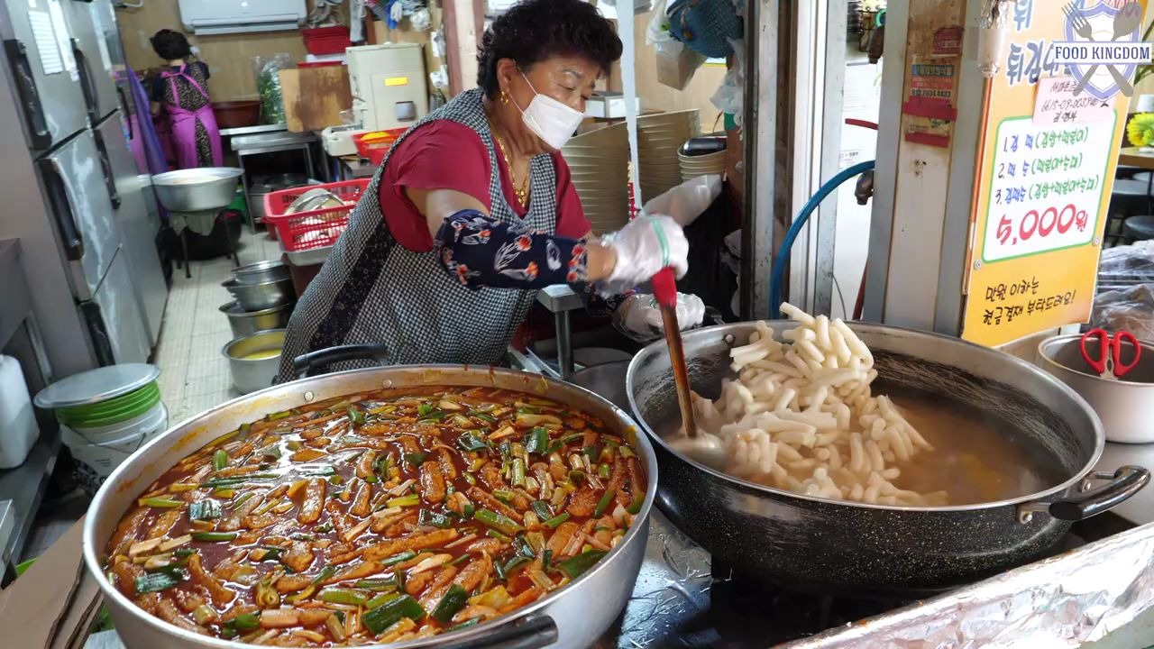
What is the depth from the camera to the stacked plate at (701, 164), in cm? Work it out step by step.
Edge pixels: (678, 166), (723, 164)
True size parallel to the image plane ~ 17.7 cm
Apparent size = sqrt((723 - 678)**2 + (166 - 164)**2) = 45 px
Focal length ~ 750 px
Depth = focal length * true size / apparent size = 750 * 17.7 / 45 = 295.0 cm
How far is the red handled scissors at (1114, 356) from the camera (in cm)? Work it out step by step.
Edge pixels: (1079, 350), (1142, 350)
True size parallel to the image plane ~ 13.5 cm
Apparent size = 1142 - 1079 = 63 px
Depth = focal length * true size / apparent size = 750 * 13.5 / 63 = 160.7 cm
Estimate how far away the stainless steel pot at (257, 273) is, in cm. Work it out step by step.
Edge pixels: (231, 276), (288, 267)
True size parallel to the image plane ~ 39.9 cm
Apparent size = sqrt((288 - 231)**2 + (276 - 267)**2) = 58 px
Depth = focal length * true size / apparent size = 750 * 39.9 / 58 = 515.9 cm
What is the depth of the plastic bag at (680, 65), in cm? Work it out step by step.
Edge pixels: (655, 59), (706, 59)
True size parallel to the image plane ~ 18.9 cm
Apparent size = 706 - 655 = 51 px
Depth = focal length * true size / apparent size = 750 * 18.9 / 51 = 277.9 cm
